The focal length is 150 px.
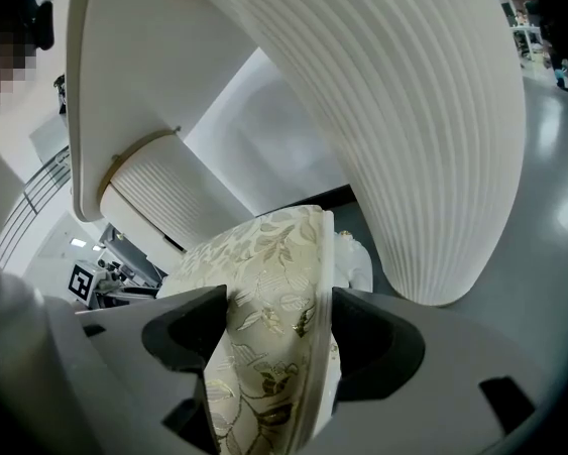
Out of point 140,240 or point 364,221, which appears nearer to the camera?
point 140,240

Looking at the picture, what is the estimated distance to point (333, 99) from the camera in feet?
0.413

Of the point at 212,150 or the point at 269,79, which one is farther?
the point at 212,150

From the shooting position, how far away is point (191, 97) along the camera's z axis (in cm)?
32.1

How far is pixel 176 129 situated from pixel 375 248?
83.1 cm

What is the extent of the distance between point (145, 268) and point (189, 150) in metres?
1.777

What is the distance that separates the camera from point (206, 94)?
368 mm

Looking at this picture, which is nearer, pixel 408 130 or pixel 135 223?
pixel 408 130

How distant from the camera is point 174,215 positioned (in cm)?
36.7

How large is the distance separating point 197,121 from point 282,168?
1.438ft

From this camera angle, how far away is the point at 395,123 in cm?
9.9

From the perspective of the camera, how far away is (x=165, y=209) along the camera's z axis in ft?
1.153

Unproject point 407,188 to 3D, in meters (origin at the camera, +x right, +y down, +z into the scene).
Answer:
(0.140, -0.042, 0.143)

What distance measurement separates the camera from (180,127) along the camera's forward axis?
42.5 cm

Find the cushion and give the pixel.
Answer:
[255, 254]

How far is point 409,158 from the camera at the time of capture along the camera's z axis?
11.6 centimetres

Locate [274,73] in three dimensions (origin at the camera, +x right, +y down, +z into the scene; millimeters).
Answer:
(-26, -547, 387)

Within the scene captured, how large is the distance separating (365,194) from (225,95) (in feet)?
2.234
